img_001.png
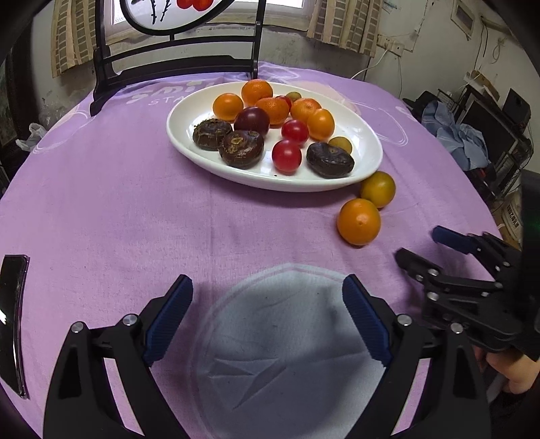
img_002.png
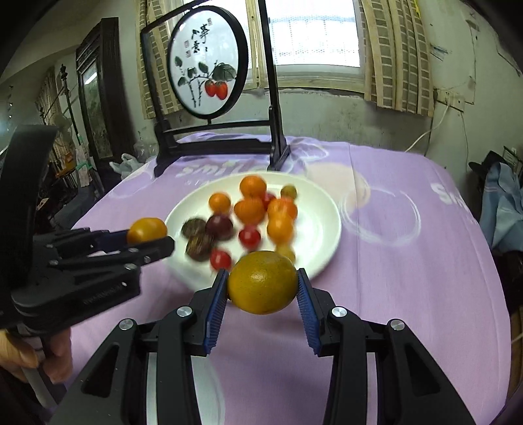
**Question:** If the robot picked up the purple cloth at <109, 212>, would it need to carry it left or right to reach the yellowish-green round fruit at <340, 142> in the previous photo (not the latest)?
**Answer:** right

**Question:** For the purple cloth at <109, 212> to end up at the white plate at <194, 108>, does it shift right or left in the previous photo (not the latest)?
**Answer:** right

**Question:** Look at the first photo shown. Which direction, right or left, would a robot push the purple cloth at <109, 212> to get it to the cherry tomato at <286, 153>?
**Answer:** right

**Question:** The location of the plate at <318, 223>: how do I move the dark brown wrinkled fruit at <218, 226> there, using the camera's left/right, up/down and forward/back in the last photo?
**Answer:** 14.0 cm to the right / 0.4 cm up / 1.9 cm forward

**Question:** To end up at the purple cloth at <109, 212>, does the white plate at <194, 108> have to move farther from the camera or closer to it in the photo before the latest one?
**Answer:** closer

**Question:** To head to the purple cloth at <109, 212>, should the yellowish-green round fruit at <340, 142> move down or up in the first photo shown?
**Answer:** down

